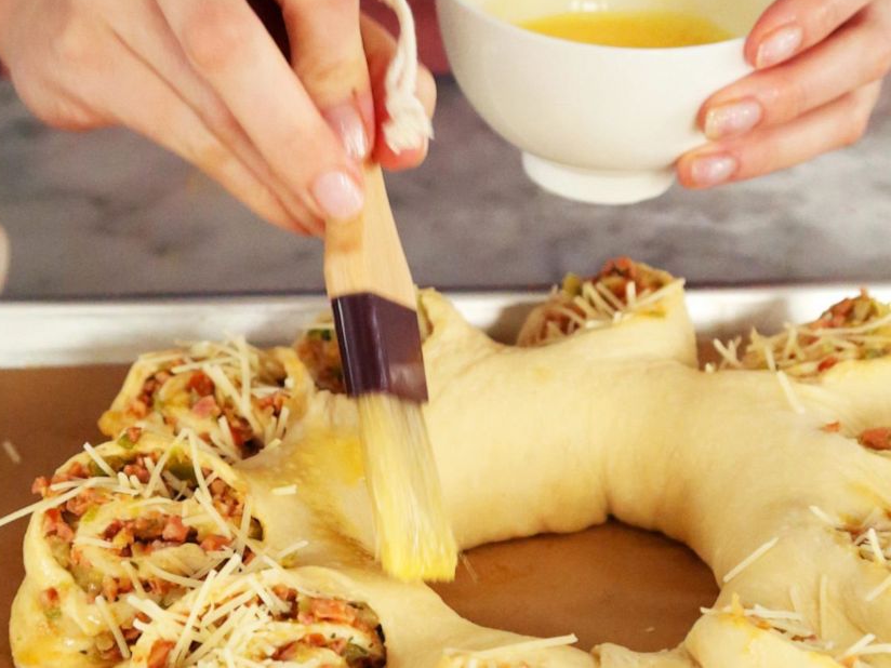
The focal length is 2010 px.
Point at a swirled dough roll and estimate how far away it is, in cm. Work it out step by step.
Position in the image: (213, 393)
Opposite edges: (114, 400), (306, 391)
Size in pixels = sqrt((306 - 114)^2 + (400 - 391)^2) = 192 px
Actual size ≈ 5.3 cm
Depth = focal length * actual size / size in pixels = 2010 * 5.3 / 192 = 55.5 cm
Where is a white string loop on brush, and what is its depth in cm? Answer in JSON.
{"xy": [407, 47], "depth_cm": 48.8}
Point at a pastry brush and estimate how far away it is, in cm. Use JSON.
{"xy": [375, 304], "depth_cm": 48.4}
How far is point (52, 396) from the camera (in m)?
0.604
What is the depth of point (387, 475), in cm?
47.5
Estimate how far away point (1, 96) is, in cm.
80.4
